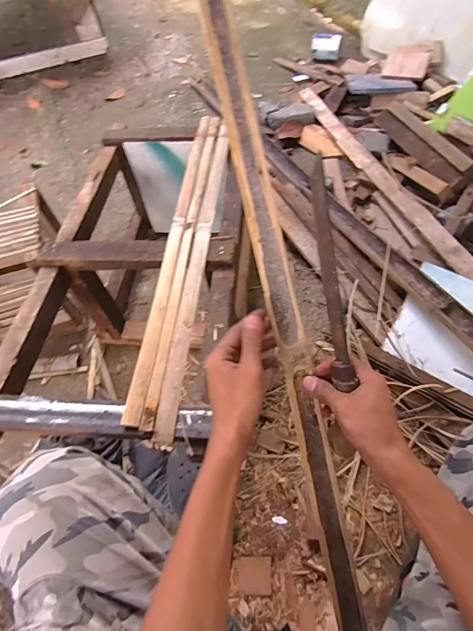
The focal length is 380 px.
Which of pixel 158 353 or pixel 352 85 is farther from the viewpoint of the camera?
pixel 352 85

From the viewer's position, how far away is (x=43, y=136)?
1.687 metres

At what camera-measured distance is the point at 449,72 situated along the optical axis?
4.846 feet

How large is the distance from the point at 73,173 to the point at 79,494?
56.55 inches

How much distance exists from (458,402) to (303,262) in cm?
55.5

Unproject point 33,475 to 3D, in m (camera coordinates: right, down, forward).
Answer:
(-0.211, 0.165, 0.412)

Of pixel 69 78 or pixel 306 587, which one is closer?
pixel 306 587

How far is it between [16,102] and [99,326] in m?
1.592

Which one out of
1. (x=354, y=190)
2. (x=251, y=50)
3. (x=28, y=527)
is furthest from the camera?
(x=251, y=50)

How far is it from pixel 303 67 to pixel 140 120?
801 mm

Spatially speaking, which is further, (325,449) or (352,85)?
(352,85)

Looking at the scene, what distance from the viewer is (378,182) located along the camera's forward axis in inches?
48.19

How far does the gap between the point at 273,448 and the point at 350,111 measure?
1349mm

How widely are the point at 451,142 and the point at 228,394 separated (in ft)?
3.790

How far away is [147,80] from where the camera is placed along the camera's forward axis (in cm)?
192.2

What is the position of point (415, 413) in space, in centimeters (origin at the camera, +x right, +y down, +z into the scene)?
(40.9, 22.3, 86.9)

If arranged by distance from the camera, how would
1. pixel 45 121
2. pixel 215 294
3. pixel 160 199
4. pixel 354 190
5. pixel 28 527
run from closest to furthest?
pixel 28 527, pixel 215 294, pixel 160 199, pixel 354 190, pixel 45 121

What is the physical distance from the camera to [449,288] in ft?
3.084

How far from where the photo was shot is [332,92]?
5.096ft

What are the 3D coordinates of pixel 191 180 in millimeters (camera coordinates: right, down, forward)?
(-104, -317, 872)

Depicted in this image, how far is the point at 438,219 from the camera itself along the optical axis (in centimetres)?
107.5

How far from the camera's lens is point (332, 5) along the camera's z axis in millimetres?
2055

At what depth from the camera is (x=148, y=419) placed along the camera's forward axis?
585 mm
